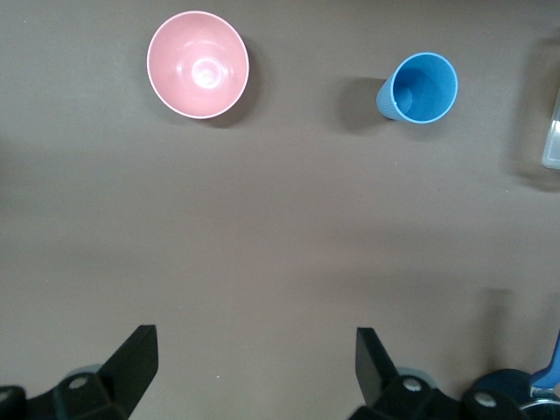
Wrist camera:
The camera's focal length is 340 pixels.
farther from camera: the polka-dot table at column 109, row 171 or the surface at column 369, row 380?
I can't find the polka-dot table in this picture.

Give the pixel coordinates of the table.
column 254, row 341

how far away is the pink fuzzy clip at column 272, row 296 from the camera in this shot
This photo doesn't show any pink fuzzy clip.

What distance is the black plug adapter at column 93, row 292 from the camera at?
This photo doesn't show any black plug adapter.

